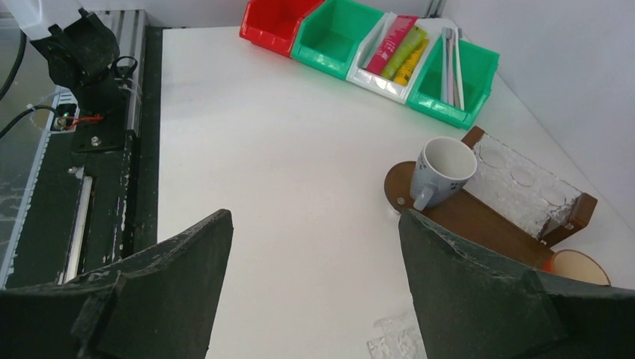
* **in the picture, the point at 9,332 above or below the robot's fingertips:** below
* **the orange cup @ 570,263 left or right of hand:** right
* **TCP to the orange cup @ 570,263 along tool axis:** 7.7 centimetres
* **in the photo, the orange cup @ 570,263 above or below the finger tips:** below
